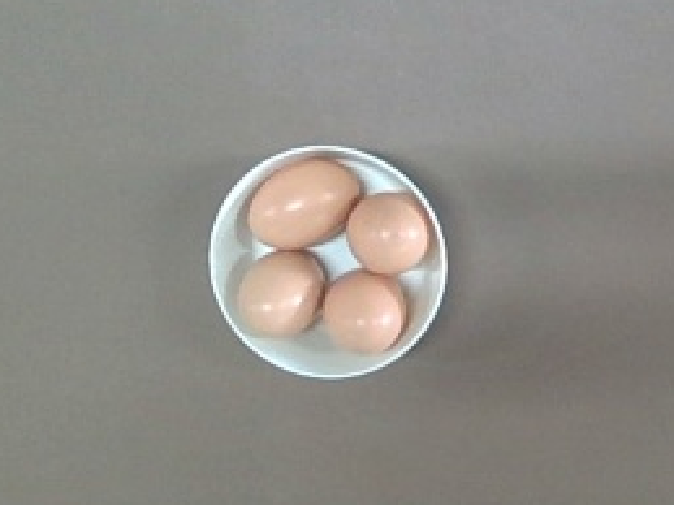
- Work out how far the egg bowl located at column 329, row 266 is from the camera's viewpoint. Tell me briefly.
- That's 538 millimeters.
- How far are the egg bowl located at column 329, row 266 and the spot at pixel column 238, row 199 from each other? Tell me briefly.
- About 60 millimeters, straight-line.
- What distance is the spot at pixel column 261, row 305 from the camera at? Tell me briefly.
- 517 millimeters from the camera.
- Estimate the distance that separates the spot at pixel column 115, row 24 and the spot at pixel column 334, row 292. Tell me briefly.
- The distance is about 186 millimeters.
